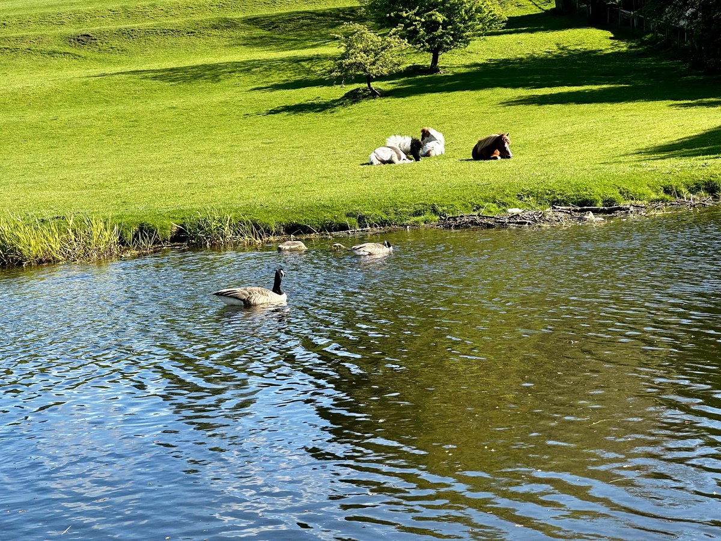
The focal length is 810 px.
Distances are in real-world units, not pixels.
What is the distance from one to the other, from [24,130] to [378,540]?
5509 cm

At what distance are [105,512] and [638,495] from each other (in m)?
5.74

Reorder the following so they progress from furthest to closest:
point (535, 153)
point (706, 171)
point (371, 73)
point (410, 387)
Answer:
point (371, 73), point (535, 153), point (706, 171), point (410, 387)

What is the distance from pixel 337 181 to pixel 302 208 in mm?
5107

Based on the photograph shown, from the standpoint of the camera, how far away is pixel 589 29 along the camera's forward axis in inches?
2977

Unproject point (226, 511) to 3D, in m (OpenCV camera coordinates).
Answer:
(-1.44, 2.60, 8.70)

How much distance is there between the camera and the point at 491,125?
1854 inches

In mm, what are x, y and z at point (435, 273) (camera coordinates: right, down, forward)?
(1935, 70, 20859)

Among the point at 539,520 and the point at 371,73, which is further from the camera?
the point at 371,73

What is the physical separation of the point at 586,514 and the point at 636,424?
99.4 inches

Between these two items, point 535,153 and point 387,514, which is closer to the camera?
point 387,514

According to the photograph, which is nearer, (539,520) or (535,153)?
(539,520)

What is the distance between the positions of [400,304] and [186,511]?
9827mm

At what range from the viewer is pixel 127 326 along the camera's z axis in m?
17.7

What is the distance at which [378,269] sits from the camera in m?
21.8

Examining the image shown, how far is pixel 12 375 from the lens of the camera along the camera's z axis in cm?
1445

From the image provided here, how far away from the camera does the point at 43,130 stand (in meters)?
56.1

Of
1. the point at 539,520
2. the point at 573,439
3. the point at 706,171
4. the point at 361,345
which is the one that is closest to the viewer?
the point at 539,520

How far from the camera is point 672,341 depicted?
13695mm

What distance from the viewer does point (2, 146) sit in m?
52.6

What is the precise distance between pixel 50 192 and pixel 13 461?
29.7 m

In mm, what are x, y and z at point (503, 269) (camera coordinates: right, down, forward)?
(3633, -23, 20531)

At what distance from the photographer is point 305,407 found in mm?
11812
